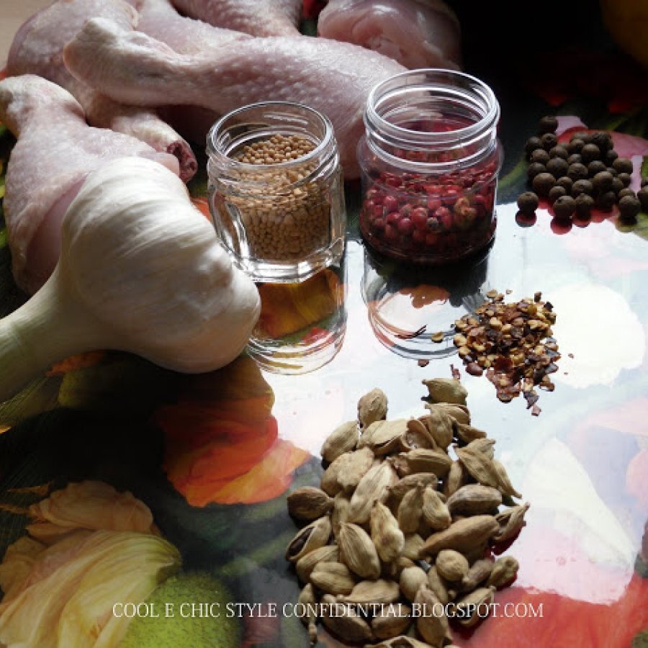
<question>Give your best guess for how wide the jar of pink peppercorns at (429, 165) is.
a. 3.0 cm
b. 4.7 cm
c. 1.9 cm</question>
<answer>b.</answer>
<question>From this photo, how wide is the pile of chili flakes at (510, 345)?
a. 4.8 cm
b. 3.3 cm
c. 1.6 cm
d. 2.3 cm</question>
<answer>b.</answer>
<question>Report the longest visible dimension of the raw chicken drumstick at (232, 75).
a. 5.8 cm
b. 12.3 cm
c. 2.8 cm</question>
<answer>b.</answer>
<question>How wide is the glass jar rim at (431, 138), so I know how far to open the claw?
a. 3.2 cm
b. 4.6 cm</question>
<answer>b.</answer>
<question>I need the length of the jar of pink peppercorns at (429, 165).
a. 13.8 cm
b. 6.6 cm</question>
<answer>b.</answer>
